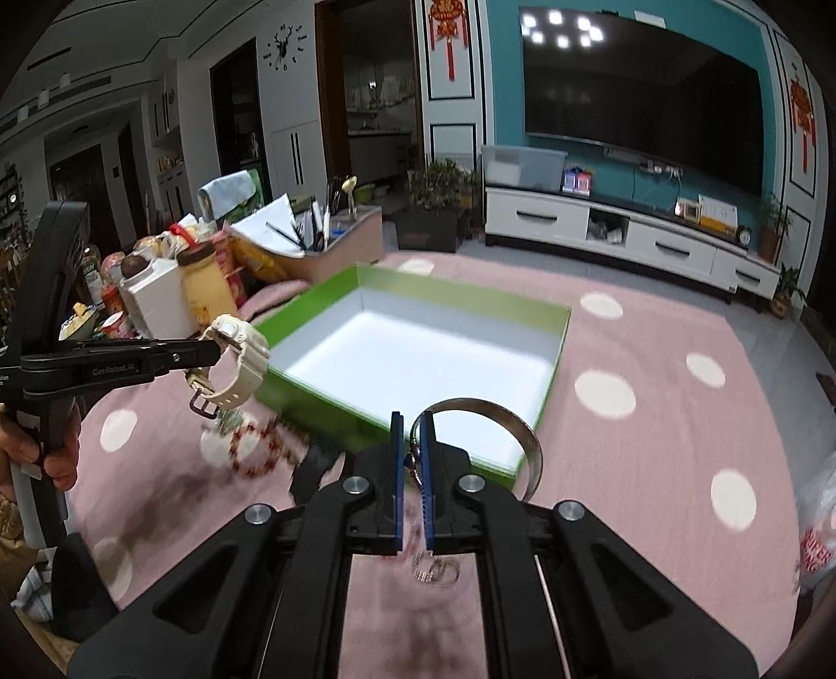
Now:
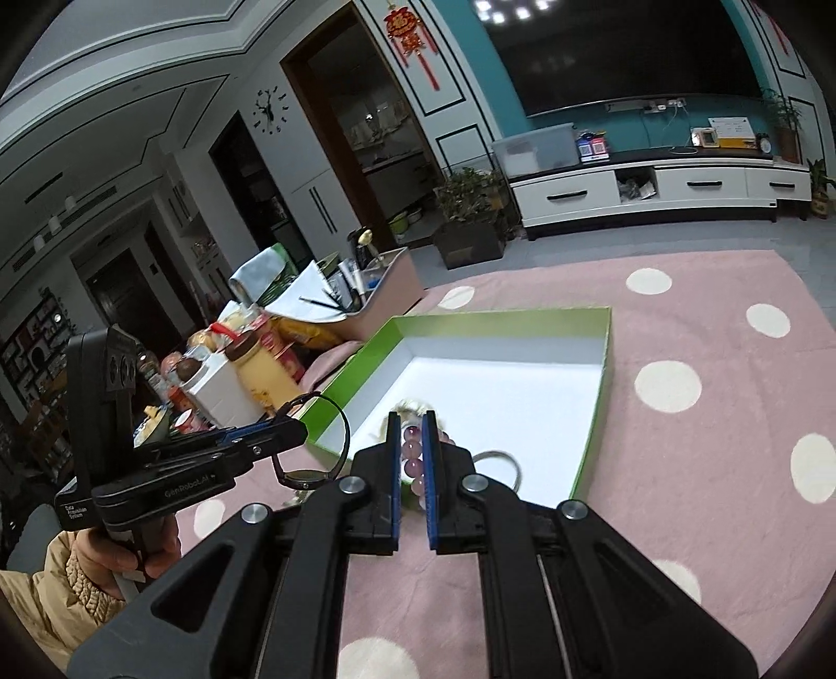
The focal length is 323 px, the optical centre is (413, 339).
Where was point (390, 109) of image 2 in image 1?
[396, 84]
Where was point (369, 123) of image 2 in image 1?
[371, 90]
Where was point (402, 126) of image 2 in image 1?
[401, 103]
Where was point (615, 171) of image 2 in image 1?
[590, 209]
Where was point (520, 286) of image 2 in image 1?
[479, 274]
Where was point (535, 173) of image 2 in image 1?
[513, 185]
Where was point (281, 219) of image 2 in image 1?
[252, 156]
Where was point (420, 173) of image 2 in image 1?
[402, 152]
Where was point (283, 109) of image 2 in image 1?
[298, 50]
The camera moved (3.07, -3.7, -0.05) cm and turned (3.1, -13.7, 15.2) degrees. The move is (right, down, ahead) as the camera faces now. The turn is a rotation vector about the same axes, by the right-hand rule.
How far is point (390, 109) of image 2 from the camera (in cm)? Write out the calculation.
Same point in image 1: (396, 84)
Lens distortion: too large to triangulate
Depth ~ 337.6 cm
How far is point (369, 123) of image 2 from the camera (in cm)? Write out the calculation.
Same point in image 1: (371, 90)
Lens distortion: too large to triangulate
Depth ~ 357.6 cm
